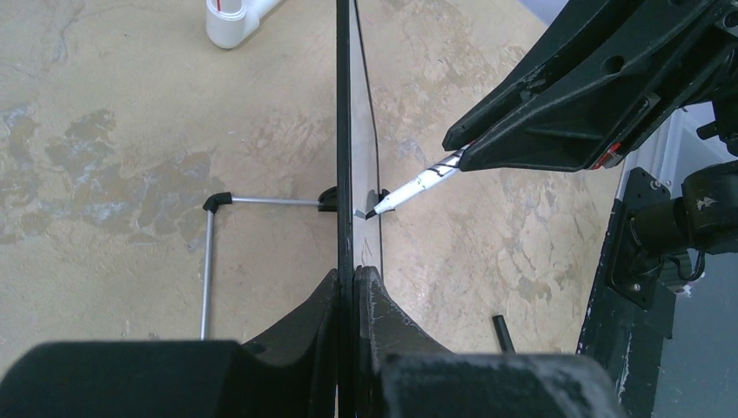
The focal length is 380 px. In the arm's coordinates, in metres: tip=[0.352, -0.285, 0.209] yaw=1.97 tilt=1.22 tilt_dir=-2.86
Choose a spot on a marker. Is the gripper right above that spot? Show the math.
Marker: pixel (444, 169)
Going straight down, the gripper lands at: (294, 315)
Offset right in the image ≈ 0.049 m
Offset up in the image ≈ 0.059 m
Image right, in the arm's axes = (cos(yaw), sin(yaw)) = (cos(1.97), sin(1.97)) = (-0.389, 0.921)
Image up, in the arm's axes = (-sin(yaw), cos(yaw)) = (-0.921, -0.389)
Move = offset right × image right + offset up × image up = 0.049 × (-0.389, 0.921) + 0.059 × (-0.921, -0.389) = (-0.073, 0.022) m
Target = tip + move = (0.352, -0.285) + (-0.073, 0.022) = (0.279, -0.263) m
Length of the move = √((-0.073)² + 0.022²) = 0.076 m
Lined up (within 0.02 m)? 0.076 ≥ 0.02, so no
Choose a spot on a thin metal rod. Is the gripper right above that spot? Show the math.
Thin metal rod: pixel (211, 215)
Going straight down, the gripper lands at: (294, 315)
Offset right in the image ≈ -0.077 m
Offset up in the image ≈ 0.080 m
Image right, in the arm's axes = (cos(yaw), sin(yaw)) = (cos(1.97), sin(1.97)) = (-0.389, 0.921)
Image up, in the arm's axes = (-sin(yaw), cos(yaw)) = (-0.921, -0.389)
Move = offset right × image right + offset up × image up = -0.077 × (-0.389, 0.921) + 0.080 × (-0.921, -0.389) = (-0.044, -0.102) m
Target = tip + move = (0.352, -0.285) + (-0.044, -0.102) = (0.308, -0.387) m
Length of the move = √((-0.044)² + (-0.102)²) = 0.111 m
Lined up (within 0.02 m)? 0.111 ≥ 0.02, so no
